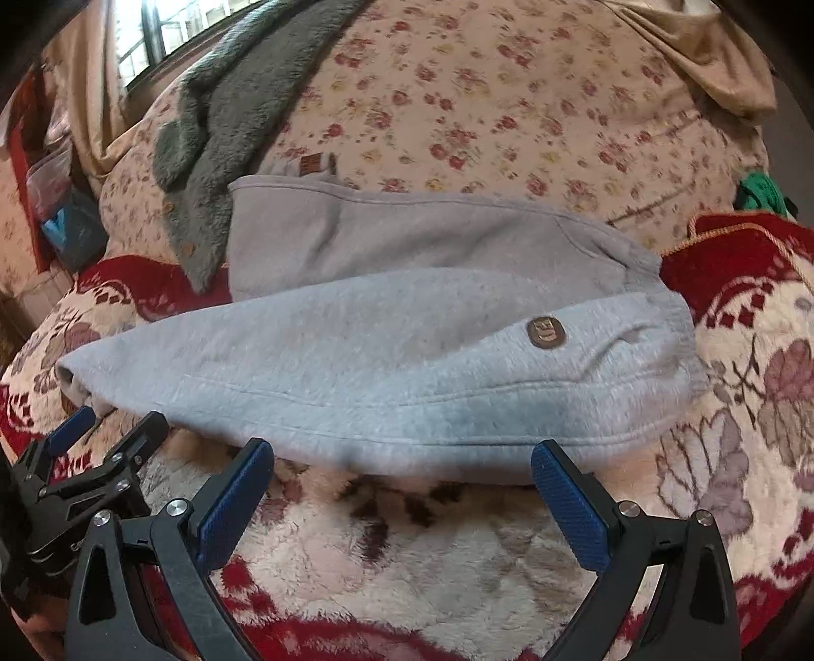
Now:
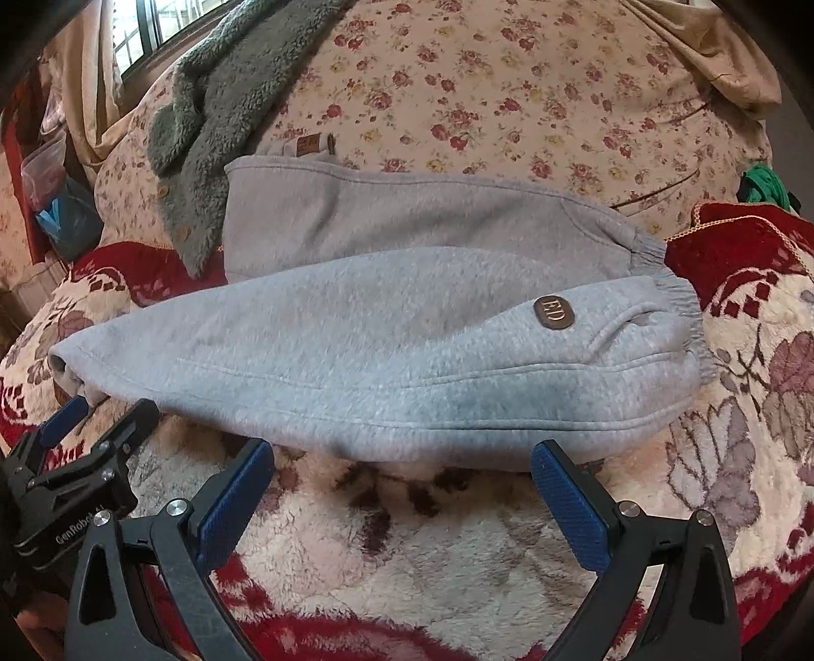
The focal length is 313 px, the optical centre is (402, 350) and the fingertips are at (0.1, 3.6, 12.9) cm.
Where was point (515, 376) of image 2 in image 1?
[506, 394]
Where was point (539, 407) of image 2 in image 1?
[529, 424]
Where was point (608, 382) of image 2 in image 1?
[597, 399]
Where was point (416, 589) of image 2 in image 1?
[413, 594]
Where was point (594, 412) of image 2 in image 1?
[582, 428]
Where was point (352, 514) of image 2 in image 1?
[353, 524]
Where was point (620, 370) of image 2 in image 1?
[609, 387]
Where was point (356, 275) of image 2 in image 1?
[358, 296]
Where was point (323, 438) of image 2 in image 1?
[326, 453]
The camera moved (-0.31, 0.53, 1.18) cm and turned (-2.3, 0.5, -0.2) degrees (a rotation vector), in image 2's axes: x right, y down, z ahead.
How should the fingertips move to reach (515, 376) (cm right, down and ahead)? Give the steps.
Match in image 1: (506, 394)
Lens distortion: too large to triangulate
Estimated depth ≈ 18.1 cm
Right of the camera ≈ 6.8 cm
Down from the camera ≈ 1.6 cm
Offset = (right, down, depth) − fingertips = (6.8, 1.6, 18.1) − (0.1, 3.6, 12.9) = (6.7, -2.0, 5.2) cm
If I closed now, would that point be between the fingertips? no
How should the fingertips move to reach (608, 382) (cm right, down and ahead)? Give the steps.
Match in image 1: (597, 399)
Lens distortion: too large to triangulate
Estimated depth ≈ 16.0 cm
Right of the camera ≈ 12.6 cm
Down from the camera ≈ 1.9 cm
Offset = (right, down, depth) − fingertips = (12.6, 1.9, 16.0) − (0.1, 3.6, 12.9) = (12.5, -1.7, 3.1) cm
If I closed now, would that point be between the fingertips? no
